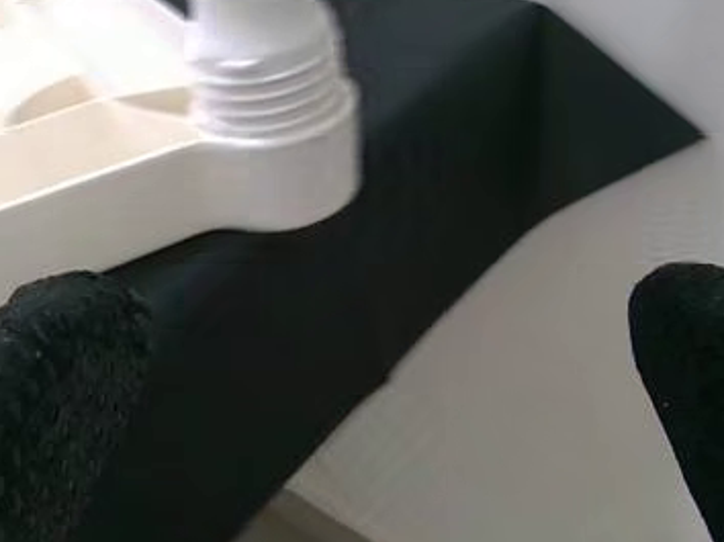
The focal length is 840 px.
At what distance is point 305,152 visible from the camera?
26.2cm

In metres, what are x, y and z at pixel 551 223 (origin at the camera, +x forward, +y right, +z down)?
(0.504, 0.112, -0.028)

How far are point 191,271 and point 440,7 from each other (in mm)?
223

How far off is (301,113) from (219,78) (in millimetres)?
27

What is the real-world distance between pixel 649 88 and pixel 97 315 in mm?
384

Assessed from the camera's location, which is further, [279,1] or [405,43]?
[405,43]

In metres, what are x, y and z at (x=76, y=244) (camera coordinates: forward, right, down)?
(0.248, -0.086, -0.008)

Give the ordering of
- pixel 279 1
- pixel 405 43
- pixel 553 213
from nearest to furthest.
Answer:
1. pixel 279 1
2. pixel 405 43
3. pixel 553 213

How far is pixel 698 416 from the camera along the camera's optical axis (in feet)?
0.292

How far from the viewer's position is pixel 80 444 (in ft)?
0.267

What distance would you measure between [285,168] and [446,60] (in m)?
0.139

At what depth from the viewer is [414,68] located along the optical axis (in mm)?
365

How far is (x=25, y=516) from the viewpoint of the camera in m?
0.069

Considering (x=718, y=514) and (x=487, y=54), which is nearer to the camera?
(x=718, y=514)

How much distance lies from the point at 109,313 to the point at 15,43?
0.371m

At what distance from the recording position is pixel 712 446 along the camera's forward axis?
0.086 meters

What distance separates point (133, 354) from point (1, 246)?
6.17 inches

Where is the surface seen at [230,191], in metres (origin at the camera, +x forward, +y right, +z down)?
(0.264, -0.042, -0.025)

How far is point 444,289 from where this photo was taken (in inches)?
15.45

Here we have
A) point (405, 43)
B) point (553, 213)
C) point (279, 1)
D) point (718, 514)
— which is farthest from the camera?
point (553, 213)

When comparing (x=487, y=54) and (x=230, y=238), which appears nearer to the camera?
(x=230, y=238)

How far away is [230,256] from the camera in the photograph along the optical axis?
0.879 ft

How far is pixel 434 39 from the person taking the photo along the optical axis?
1.273 ft
